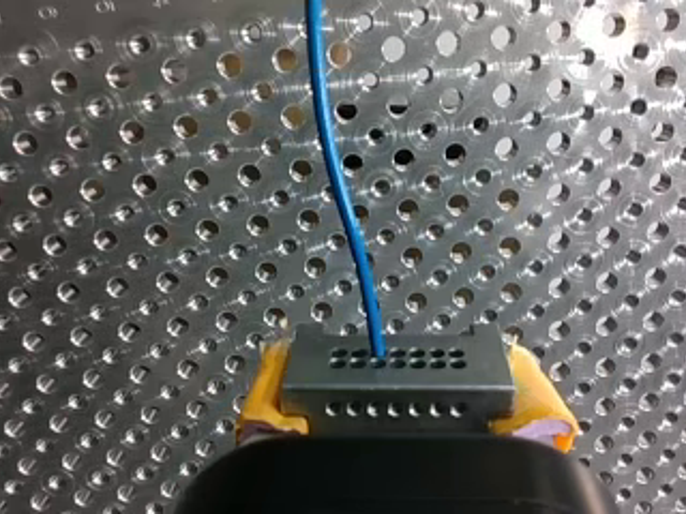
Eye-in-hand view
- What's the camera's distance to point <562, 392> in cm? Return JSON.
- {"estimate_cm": 28.3}
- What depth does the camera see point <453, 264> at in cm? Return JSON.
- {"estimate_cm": 26.3}
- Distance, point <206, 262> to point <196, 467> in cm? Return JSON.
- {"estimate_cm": 10.3}
